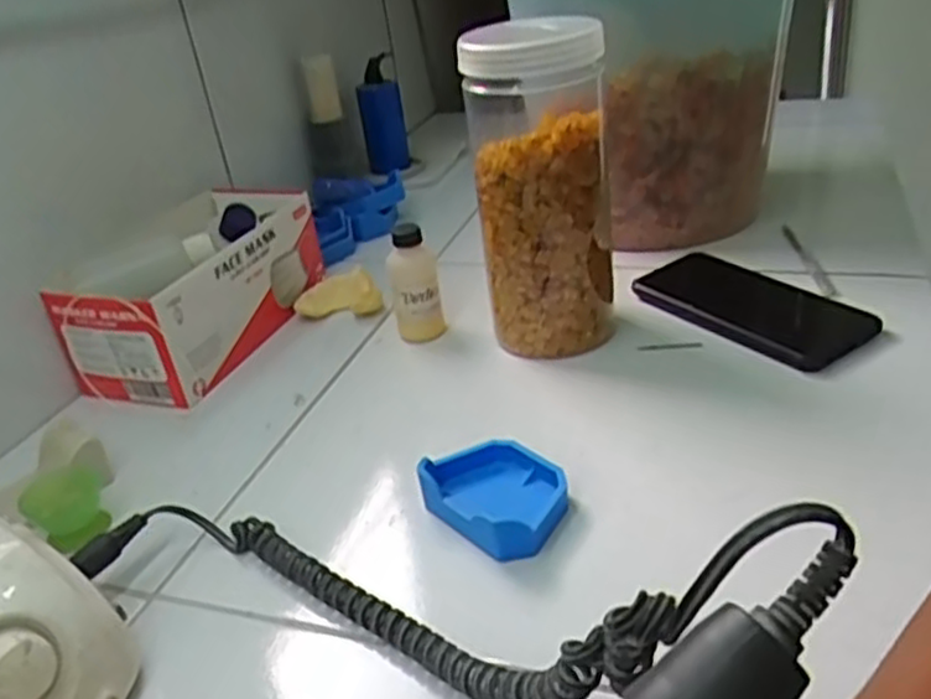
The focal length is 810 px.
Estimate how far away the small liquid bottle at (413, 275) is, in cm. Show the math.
Opposite edges: (404, 221), (425, 342)
Real size ≈ 9.1 cm
Size in pixels = √((425 - 404)² + (342 - 221)²) = 123 px
Distance from the camera = focal length · real size / size in pixels = 810 · 9.1 / 123 = 59.9 cm
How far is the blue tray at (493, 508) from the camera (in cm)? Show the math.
Opposite edges: (422, 499), (569, 499)
Real size ≈ 7.8 cm
Size in pixels = 569 - 422 = 147 px
Distance from the camera = focal length · real size / size in pixels = 810 · 7.8 / 147 = 43.0 cm
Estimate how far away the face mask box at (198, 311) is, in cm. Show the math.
Opposite edges: (70, 370), (314, 224)
Real size ≈ 22.5 cm
Size in pixels = √((314 - 70)² + (370 - 224)²) = 284 px
Distance from the camera = focal length · real size / size in pixels = 810 · 22.5 / 284 = 64.2 cm
